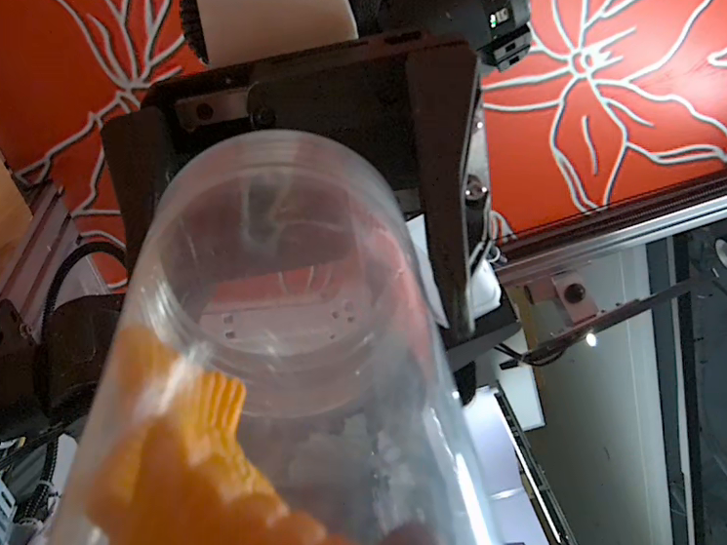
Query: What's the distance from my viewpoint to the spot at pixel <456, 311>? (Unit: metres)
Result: 0.203 metres
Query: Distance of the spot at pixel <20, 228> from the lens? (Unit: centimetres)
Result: 63.6 centimetres
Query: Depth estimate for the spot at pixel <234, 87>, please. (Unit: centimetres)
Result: 20.5 centimetres
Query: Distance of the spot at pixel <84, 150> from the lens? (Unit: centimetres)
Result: 74.1 centimetres
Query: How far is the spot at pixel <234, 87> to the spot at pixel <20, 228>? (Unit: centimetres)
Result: 53.5 centimetres
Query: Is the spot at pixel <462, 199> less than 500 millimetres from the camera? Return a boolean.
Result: true
